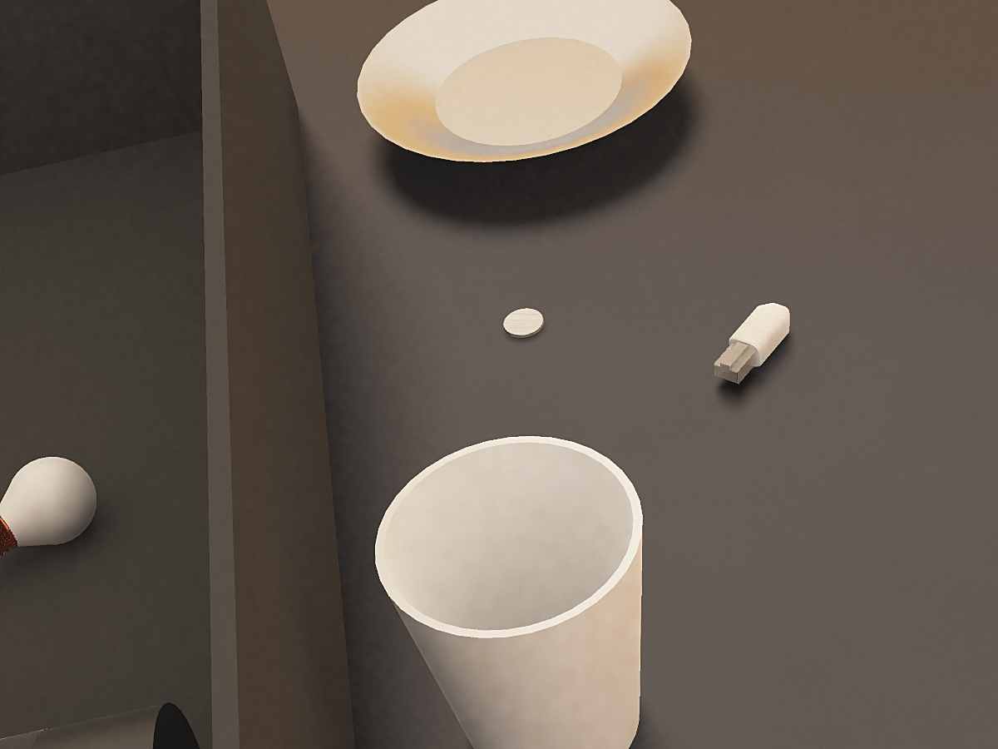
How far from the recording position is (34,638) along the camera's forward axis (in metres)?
0.73

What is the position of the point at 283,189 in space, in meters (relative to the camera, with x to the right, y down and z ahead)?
(-0.098, -0.084, 0.835)

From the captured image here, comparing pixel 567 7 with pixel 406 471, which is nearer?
pixel 406 471

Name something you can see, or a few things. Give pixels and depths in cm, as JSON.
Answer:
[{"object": "coin", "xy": [523, 323], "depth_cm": 82.5}, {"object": "plug", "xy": [753, 342], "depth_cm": 77.2}]

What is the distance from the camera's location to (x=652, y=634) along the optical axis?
682mm

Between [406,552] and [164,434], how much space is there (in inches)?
8.91

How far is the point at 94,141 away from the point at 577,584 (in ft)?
1.49

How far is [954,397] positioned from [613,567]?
0.629 feet

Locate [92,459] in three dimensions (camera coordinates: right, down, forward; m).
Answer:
(-0.178, 0.037, 0.805)

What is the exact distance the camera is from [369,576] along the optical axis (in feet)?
2.39

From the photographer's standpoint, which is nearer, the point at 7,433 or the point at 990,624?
the point at 990,624

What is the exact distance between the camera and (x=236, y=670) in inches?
18.85

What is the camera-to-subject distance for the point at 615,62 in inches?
37.99

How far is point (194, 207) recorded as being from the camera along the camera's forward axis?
936mm

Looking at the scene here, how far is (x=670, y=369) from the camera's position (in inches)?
31.02

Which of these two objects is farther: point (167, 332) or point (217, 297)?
point (167, 332)

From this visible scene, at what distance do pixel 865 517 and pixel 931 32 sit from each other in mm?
339

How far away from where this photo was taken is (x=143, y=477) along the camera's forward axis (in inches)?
31.15
